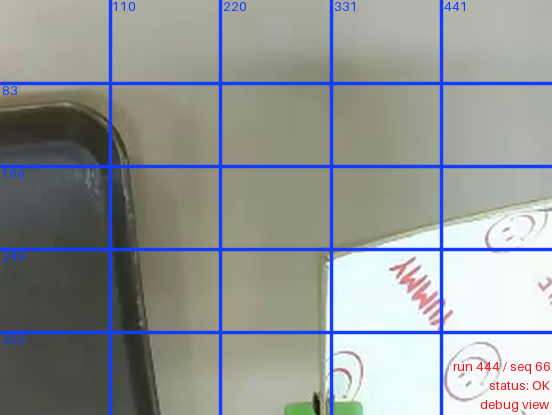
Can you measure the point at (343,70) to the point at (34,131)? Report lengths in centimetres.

15.5 cm

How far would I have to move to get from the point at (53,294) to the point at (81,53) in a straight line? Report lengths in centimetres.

12.6 cm

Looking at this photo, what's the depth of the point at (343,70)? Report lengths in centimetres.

32.6 cm

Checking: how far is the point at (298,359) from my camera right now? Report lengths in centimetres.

35.7 cm

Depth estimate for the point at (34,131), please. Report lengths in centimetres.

31.8 cm

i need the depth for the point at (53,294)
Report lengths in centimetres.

34.4 cm

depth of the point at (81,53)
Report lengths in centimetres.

32.0 cm

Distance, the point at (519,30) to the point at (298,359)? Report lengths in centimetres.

20.9 cm

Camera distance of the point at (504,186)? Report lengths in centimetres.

34.1 cm

